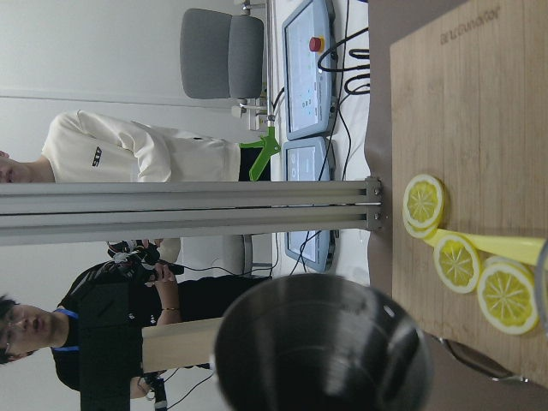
Question: distance from camera to the surface at x=178, y=143 (feet)? Just the number.
Answer: 4.4

Question: Give me the range from the camera to the surface at x=75, y=160. Answer in feet. Just the number.
Answer: 4.3

Question: Compared with the surface at x=91, y=329, is the surface at x=190, y=313 farther from the camera? Answer yes or no.
Answer: Yes

Question: What's the camera's distance to the surface at x=511, y=203 (feet)? Just the number.
Answer: 1.1

Question: How far off is the surface at x=46, y=199 from whoever took this picture (feet)? Just the number.
Answer: 1.3

Question: Tell me the distance from the camera to the surface at x=94, y=151. Answer in feet. Just the number.
Answer: 4.3

